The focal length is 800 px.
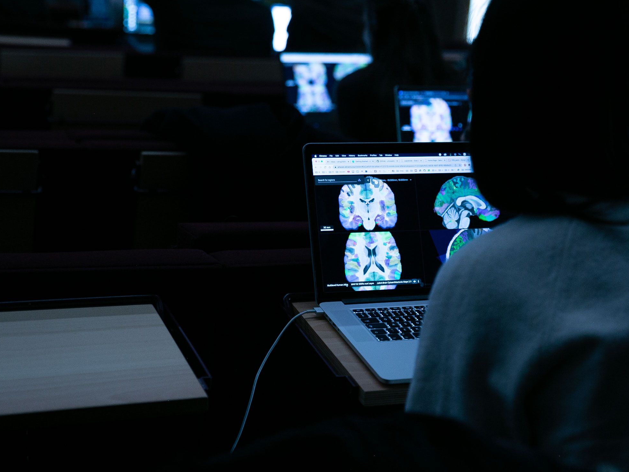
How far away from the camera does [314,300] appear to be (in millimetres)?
1527

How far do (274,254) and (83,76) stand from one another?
2.51 m

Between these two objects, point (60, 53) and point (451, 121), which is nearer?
point (451, 121)

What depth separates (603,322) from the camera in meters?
0.74

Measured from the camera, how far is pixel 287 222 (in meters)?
1.93

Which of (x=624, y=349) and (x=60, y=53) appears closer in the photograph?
(x=624, y=349)

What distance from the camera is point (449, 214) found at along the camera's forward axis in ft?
5.03

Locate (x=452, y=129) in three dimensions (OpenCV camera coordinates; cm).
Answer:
(41, -31, 233)

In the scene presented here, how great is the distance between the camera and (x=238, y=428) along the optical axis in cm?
171

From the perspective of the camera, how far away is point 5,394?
101 cm

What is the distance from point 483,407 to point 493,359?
0.05 m

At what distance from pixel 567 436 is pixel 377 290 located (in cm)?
71

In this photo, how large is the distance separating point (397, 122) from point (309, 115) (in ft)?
3.90

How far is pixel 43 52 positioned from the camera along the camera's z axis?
3.70 meters

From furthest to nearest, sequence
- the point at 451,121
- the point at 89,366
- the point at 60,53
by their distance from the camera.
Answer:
the point at 60,53 > the point at 451,121 > the point at 89,366

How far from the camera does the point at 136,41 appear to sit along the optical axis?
23.3 ft

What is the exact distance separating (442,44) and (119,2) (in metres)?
3.42

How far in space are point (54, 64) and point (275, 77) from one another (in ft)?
3.35

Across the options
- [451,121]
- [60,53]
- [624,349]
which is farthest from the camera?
[60,53]

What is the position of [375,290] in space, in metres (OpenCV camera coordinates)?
(0.11, 0.10, 1.46)

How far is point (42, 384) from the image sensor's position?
1.04m

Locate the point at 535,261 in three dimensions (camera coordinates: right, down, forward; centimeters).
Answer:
(21, 2, 76)
